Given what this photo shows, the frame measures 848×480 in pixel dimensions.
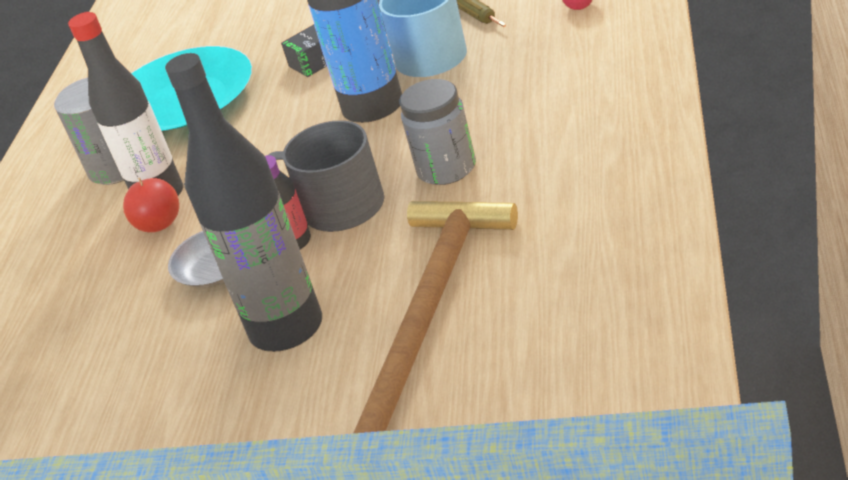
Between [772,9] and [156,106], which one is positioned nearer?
[156,106]

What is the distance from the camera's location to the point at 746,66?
2959 mm

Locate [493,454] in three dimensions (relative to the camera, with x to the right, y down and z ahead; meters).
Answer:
(0.033, 0.102, 0.598)

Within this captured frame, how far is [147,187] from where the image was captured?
135.9 centimetres

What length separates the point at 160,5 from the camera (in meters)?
1.831

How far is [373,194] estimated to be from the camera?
51.78 inches

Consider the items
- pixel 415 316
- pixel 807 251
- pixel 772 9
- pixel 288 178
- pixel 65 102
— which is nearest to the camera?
pixel 415 316

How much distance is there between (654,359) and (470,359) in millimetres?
164

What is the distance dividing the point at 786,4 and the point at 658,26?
178.5cm

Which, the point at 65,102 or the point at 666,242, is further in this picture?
the point at 65,102

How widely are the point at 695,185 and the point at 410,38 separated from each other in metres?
0.416

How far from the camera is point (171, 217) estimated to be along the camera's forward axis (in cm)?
136.9

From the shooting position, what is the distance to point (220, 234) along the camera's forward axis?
3.624 ft

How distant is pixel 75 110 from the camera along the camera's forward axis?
4.647 ft

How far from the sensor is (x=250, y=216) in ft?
3.592

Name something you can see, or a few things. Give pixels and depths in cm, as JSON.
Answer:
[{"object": "mug", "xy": [337, 186], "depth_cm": 128.2}, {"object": "hammer", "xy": [428, 294], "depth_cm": 117.2}]

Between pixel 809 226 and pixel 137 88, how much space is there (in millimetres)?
1566

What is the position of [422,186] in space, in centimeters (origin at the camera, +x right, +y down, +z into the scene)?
(-0.2, -5.7, 134.6)
